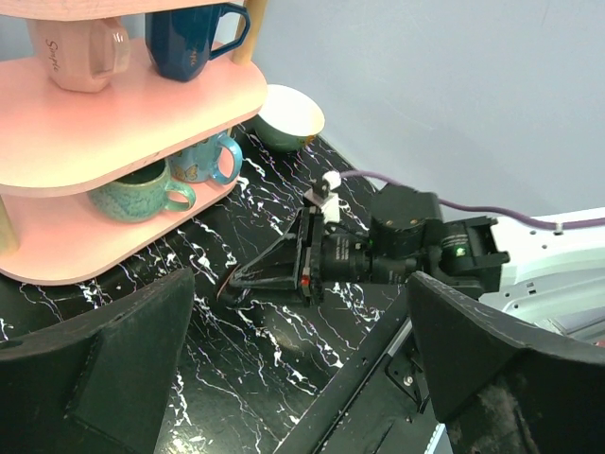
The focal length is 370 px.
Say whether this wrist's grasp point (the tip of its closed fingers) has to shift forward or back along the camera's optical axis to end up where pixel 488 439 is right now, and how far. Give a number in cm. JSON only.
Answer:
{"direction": "back", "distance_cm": 6.5}

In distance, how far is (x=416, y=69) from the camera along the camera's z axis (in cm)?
72.3

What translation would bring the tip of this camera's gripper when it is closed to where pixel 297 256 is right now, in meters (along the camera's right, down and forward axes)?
(-0.005, 0.009, 0.252)

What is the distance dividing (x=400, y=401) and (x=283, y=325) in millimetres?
207

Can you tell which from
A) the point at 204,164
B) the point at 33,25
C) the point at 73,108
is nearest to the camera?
the point at 33,25

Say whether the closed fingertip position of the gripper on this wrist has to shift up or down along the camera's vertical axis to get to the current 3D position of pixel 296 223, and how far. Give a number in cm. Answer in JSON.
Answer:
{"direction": "up", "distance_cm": 2.7}

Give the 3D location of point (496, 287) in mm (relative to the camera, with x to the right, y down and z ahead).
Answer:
(206, 60, 391)

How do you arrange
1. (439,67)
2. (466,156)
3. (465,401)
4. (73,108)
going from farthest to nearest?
(466,156) → (439,67) → (73,108) → (465,401)

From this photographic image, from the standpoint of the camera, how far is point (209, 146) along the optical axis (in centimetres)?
53.6

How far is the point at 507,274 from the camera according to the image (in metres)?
0.382

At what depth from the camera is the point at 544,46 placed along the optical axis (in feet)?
1.929

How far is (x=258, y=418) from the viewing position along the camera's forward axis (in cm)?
46.1

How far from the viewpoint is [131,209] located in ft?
1.563

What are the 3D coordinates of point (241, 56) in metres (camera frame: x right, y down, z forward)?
(-0.091, -0.254, 0.535)

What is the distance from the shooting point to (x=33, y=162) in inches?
13.04

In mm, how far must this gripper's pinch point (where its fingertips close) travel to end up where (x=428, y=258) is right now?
275

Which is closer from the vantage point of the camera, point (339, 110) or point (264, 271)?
point (264, 271)

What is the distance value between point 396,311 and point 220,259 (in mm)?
315

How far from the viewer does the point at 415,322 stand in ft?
0.454

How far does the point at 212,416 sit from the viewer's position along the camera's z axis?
443 millimetres

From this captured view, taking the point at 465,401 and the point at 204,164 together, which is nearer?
the point at 465,401

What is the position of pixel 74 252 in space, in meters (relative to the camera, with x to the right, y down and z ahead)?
(-0.292, 0.027, 0.465)

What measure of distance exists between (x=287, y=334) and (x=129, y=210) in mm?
278

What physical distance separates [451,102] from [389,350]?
482mm

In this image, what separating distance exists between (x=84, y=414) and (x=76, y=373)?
1.0cm

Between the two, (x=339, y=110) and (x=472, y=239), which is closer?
(x=472, y=239)

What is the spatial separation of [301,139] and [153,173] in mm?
323
